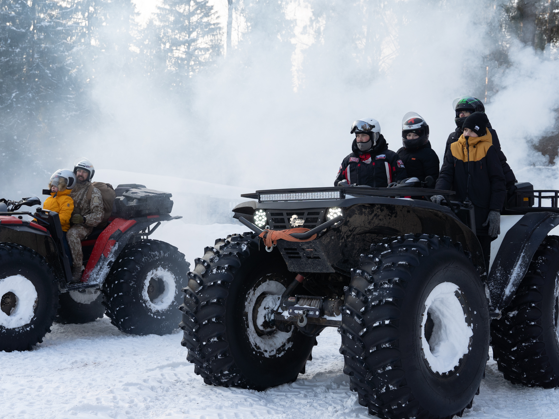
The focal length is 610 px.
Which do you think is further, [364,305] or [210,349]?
[210,349]

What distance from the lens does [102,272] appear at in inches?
251

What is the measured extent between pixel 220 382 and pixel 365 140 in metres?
2.39

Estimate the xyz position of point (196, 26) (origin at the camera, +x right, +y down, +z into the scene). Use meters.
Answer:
(-4.48, -9.86, 32.68)

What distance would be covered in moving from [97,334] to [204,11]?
2905 centimetres

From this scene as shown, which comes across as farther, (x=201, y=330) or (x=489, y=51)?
(x=489, y=51)

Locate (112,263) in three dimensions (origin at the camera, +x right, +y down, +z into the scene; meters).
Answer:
(-1.80, 0.58, 6.50)

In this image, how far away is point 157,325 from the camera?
258 inches

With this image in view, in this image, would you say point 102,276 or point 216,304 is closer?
point 216,304

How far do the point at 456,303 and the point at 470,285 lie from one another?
148mm

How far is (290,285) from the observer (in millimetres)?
4119

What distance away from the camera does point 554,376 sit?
4.33 m

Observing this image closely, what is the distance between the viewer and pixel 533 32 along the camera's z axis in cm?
1415

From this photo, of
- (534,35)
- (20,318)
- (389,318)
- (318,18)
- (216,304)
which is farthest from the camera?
(318,18)

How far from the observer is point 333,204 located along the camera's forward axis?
3434mm

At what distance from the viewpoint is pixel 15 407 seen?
3.61 meters

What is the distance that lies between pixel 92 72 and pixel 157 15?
6.65m

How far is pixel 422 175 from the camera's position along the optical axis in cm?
548

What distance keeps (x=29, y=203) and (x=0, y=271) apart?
1408mm

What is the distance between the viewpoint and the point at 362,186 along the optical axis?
149 inches

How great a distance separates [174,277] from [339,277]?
3107mm

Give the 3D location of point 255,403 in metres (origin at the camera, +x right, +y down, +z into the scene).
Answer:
(-0.15, 1.19, 3.78)

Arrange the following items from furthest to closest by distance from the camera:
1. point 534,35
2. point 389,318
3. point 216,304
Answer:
point 534,35
point 216,304
point 389,318
